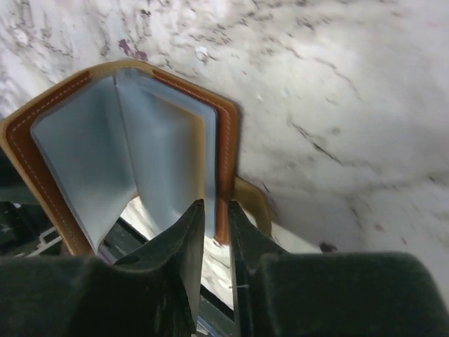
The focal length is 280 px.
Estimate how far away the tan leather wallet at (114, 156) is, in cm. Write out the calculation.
Physical span: about 10.8 cm
Edge pixels: (13, 164), (236, 147)
Span in the image = sqrt((236 - 13)^2 + (164 - 147)^2) = 224 px
Depth = focal length * physical span / span in the image = 280 * 10.8 / 224 = 13.5 cm
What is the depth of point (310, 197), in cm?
12.1
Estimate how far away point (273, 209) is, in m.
0.141
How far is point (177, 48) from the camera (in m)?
0.128
